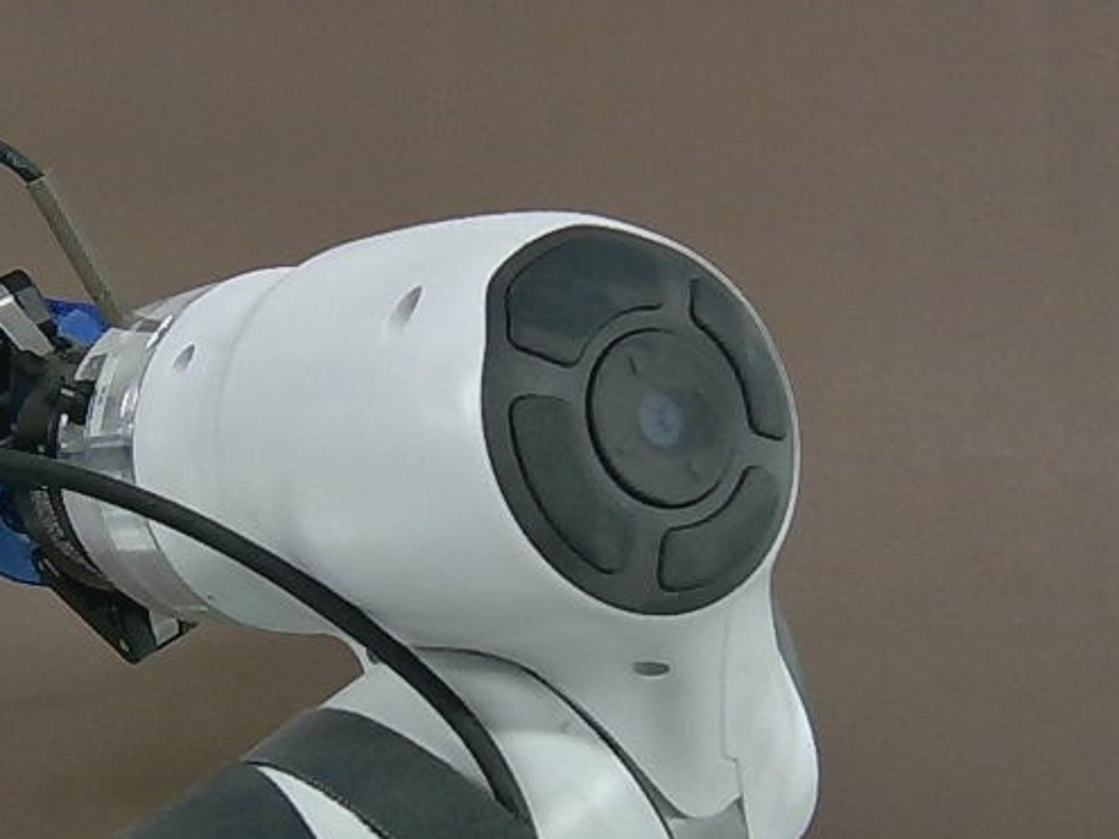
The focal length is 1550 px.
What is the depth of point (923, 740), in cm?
84.9
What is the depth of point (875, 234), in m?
0.881
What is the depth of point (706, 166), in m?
0.883
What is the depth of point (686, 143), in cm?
88.4
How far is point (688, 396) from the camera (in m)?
0.276
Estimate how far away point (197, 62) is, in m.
0.890
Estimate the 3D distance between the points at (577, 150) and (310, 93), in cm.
15.7
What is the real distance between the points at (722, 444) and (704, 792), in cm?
7.7
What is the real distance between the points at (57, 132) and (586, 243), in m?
0.689
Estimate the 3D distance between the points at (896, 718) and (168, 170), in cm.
51.2
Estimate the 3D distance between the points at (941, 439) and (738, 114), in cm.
21.9
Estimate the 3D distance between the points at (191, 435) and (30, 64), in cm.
64.1
